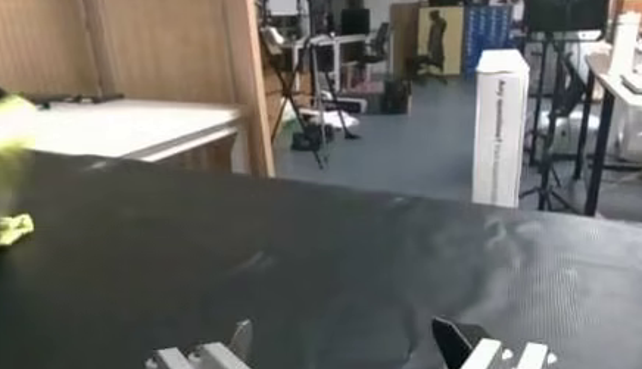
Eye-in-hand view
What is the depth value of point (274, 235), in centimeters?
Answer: 55.0
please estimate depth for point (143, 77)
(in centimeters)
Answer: 182.4
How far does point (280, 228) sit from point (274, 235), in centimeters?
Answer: 1.9
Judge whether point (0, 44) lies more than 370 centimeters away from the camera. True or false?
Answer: false
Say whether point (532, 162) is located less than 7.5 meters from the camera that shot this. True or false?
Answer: true
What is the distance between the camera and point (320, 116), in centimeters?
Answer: 431.3
